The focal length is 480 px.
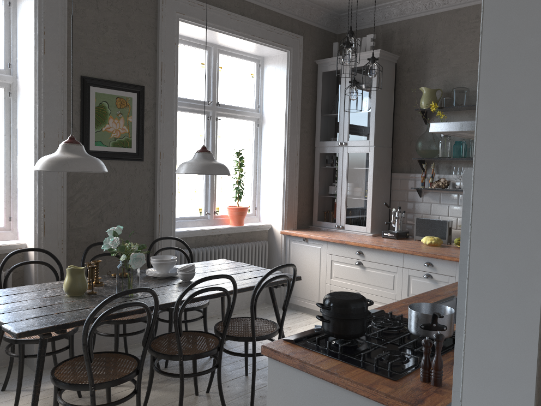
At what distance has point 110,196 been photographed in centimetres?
391

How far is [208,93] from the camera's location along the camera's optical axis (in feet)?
16.3

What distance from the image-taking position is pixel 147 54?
4.05 metres

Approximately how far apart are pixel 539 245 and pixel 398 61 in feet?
14.7

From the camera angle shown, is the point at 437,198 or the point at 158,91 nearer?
the point at 158,91

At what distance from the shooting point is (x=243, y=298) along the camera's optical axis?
524cm

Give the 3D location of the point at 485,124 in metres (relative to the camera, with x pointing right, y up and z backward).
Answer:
(0.51, 0.19, -1.12)

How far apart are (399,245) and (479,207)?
10.8 feet

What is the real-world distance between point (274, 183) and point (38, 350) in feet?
10.8

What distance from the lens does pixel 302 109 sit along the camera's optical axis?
5389 millimetres

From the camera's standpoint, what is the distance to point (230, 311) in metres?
2.87

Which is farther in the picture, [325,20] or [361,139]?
[325,20]

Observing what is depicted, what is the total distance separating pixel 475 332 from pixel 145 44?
363 cm

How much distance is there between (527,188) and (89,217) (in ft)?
11.1

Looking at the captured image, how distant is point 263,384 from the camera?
11.1 ft

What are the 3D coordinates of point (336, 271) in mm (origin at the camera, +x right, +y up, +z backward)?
(654, -675, -4740)

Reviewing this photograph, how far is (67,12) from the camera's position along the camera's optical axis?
3.59 m

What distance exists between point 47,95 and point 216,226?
6.88 feet

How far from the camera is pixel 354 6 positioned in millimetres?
5183

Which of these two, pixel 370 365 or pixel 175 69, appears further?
pixel 175 69

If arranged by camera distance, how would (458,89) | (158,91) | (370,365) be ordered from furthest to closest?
(458,89) > (158,91) > (370,365)

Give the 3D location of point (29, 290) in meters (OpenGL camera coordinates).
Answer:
(-1.45, -0.53, -3.00)

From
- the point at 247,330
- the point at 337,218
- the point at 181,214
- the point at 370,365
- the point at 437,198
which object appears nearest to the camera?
the point at 370,365
